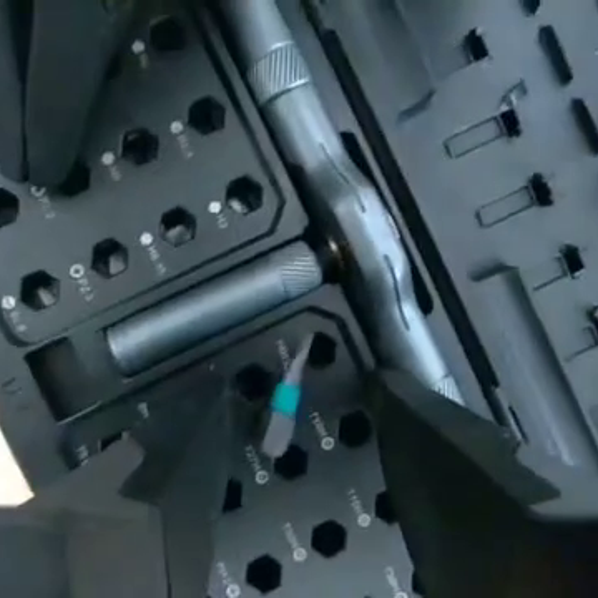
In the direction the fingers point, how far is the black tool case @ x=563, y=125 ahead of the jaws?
3.0 centimeters
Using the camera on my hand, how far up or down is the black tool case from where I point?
5.0 centimeters up
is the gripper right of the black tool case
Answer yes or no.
No
